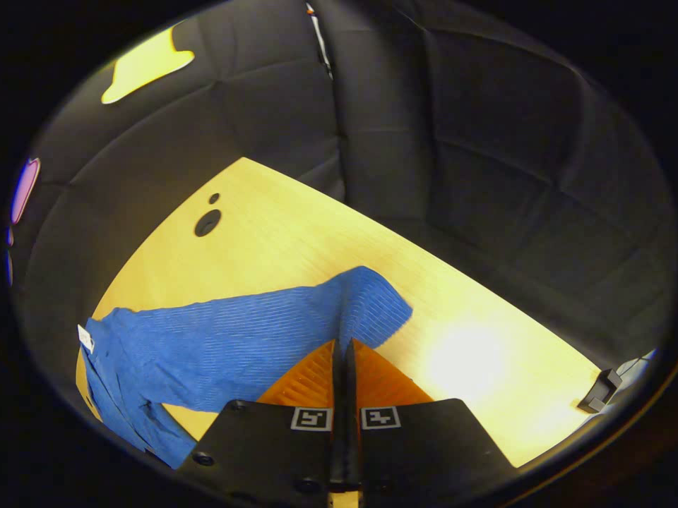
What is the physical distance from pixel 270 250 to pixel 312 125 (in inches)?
18.24

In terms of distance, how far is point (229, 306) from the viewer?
220mm

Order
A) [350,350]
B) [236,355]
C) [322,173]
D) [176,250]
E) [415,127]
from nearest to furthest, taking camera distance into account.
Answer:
[350,350] → [236,355] → [176,250] → [415,127] → [322,173]

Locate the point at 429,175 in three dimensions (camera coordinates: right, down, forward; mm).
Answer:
(257, -254, 569)

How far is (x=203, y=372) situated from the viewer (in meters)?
0.18

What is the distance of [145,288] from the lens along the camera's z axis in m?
0.27

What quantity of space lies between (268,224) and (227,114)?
0.32 meters

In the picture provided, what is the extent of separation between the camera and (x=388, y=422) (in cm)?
5.5

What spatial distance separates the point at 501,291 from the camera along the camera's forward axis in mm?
582

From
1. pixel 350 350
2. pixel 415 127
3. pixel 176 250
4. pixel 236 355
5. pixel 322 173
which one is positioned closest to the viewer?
pixel 350 350

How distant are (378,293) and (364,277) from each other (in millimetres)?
20

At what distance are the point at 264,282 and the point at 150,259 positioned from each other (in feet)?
0.94

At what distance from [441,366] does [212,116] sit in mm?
565

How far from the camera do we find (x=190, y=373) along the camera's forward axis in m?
0.17

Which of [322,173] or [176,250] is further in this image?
[322,173]

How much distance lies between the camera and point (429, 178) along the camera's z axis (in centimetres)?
57.8

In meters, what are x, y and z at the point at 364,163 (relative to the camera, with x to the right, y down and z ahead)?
(0.077, -0.307, 0.623)

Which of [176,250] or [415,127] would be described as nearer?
[176,250]

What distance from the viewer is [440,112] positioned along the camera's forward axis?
38.8 cm

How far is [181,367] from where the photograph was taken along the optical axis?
180 millimetres

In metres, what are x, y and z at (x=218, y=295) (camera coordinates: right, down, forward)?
(-0.141, 0.054, 0.234)

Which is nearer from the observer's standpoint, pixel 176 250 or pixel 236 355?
pixel 236 355

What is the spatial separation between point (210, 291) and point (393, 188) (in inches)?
23.56
